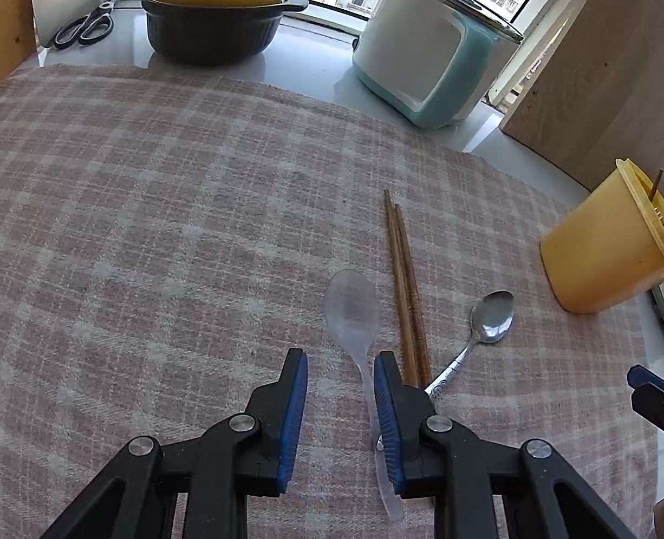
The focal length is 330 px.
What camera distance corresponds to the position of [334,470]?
158mm

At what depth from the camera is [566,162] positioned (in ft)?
1.47

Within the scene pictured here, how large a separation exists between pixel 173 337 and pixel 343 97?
290mm

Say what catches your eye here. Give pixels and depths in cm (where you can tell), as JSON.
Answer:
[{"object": "checked cloth", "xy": [120, 236], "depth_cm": 17.8}, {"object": "clear plastic spoon", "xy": [356, 334]}]

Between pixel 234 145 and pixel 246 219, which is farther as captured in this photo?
pixel 234 145

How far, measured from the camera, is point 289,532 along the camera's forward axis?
133mm

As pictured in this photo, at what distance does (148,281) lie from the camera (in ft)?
0.57

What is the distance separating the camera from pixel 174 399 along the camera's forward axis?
150 millimetres

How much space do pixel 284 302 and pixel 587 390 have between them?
30.5 cm

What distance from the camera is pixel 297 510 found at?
0.462 ft

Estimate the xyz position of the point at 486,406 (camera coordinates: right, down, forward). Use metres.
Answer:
(0.109, 0.097, 0.204)

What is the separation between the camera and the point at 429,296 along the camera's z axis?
0.23 meters

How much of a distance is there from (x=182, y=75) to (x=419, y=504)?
40.1 centimetres

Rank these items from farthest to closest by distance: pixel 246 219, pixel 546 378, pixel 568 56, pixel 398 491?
pixel 568 56
pixel 546 378
pixel 246 219
pixel 398 491

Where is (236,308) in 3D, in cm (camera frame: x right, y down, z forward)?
(-5.5, 2.2, 18.4)

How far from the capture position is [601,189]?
232 mm

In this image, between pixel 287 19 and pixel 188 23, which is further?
pixel 287 19

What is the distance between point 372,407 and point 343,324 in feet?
0.17
